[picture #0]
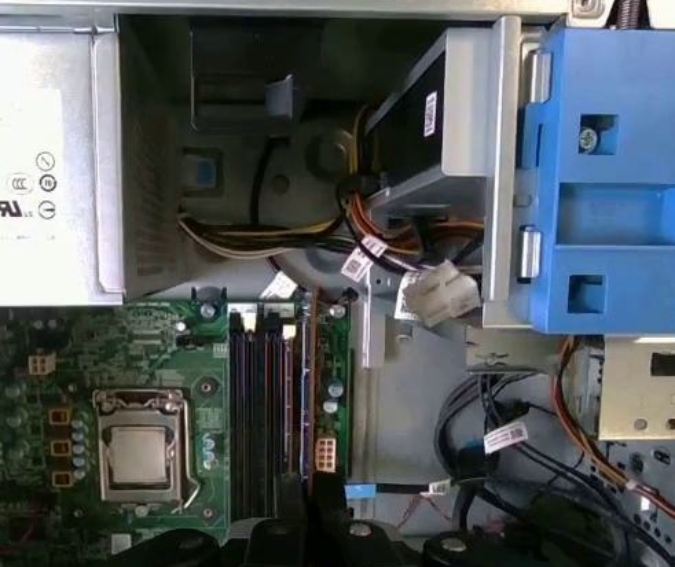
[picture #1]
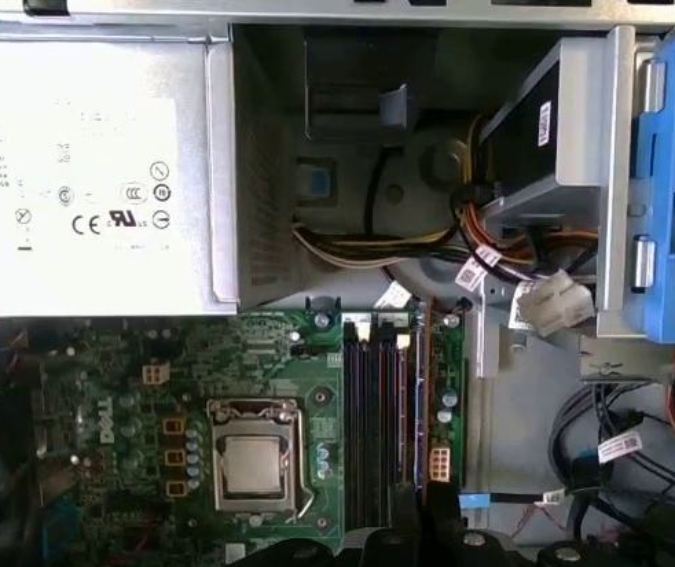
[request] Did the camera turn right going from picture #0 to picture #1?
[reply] no
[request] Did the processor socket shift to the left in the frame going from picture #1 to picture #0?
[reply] yes
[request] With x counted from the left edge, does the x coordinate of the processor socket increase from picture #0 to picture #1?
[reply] yes
